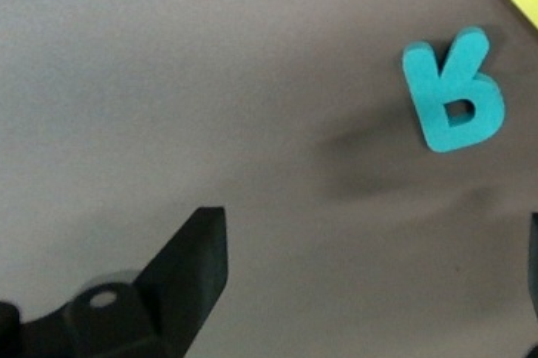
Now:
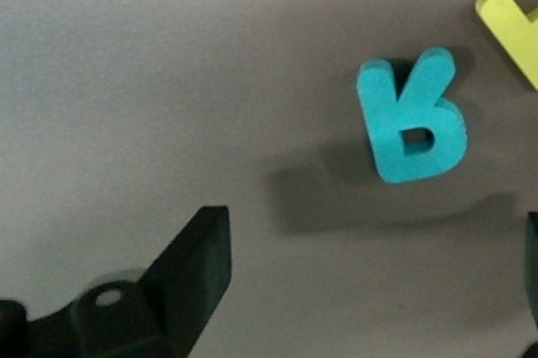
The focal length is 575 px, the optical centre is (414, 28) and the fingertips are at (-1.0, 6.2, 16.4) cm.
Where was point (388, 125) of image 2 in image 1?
[432, 99]
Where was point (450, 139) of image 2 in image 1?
[489, 108]
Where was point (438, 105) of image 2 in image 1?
[476, 79]
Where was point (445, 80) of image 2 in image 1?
[481, 55]
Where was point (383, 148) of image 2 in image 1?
[430, 121]
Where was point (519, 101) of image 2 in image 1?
out of view
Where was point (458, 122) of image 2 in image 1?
[495, 92]
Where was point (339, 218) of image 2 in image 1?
[394, 187]
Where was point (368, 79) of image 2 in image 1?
[412, 59]
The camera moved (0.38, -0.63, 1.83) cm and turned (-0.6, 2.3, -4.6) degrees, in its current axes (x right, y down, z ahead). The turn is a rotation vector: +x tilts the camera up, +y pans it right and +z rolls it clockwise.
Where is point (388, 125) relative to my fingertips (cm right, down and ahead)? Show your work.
Same point in image 1: (432, 99)
Lens distortion: small
With the camera's turn undone = (432, 99) rotated by (0.6, -2.3, 4.6) degrees = (403, 93)
Disparity in y = 93 - 125 = -32 px
Pixels from centre = 93 - 28 = 65 px
Depth = (focal length × move down - pixels from centre × move ahead) / disparity = (575 × (-0.63) - 65 × 1.83) / (-32) = (-362.25 - 118.95) / (-32) = -481.2 / (-32) = 15.0 cm
Right of the camera = (x - centre x) × depth / focal length = (388 - 414) × 15.0 / 575 = -0.7 cm
Down from the camera = (y - centre y) × depth / focal length = (125 - 28) × 15.0 / 575 = 2.5 cm
From the fingertips = (right, down, depth) - fingertips = (-0.7, 2.5, 15.0) - (-1.0, 6.2, 16.4) = (0.3, -3.7, -1.4) cm
If I closed now, would that point be between the fingertips? no
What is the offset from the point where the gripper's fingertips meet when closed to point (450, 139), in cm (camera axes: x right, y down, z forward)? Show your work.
Same point in image 1: (489, 108)
Lens distortion: small
With the camera's turn undone = (489, 108) rotated by (0.6, -2.3, 4.6) degrees = (459, 106)
Disparity in y = 106 - 139 = -33 px
Pixels from centre = 106 - 28 = 78 px
Depth = (focal length × move down - pixels from centre × move ahead) / disparity = (575 × (-0.63) - 78 × 1.83) / (-33) = (-362.25 - 142.74) / (-33) = -504.99 / (-33) = 15.3 cm
Right of the camera = (x - centre x) × depth / focal length = (450 - 414) × 15.3 / 575 = 1.0 cm
Down from the camera = (y - centre y) × depth / focal length = (139 - 28) × 15.3 / 575 = 3.0 cm
From the fingertips = (right, down, depth) - fingertips = (1.0, 3.0, 15.3) - (-1.0, 6.2, 16.4) = (2.0, -3.2, -1.1) cm
If I closed now, would that point be between the fingertips? no
